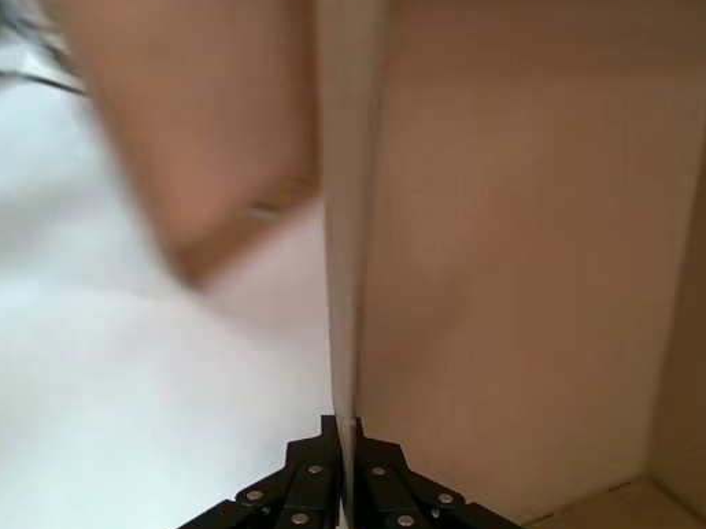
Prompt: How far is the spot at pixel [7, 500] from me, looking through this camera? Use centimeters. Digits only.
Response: 29.5

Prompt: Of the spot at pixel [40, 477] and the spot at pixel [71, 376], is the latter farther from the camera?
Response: Yes.

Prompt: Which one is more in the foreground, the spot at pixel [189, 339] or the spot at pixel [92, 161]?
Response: spot at pixel [189, 339]

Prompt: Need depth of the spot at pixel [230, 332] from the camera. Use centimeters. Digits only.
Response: 38.7

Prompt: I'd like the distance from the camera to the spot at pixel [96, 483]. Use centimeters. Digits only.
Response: 30.6

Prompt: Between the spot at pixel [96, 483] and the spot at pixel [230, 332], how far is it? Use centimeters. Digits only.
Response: 12.7

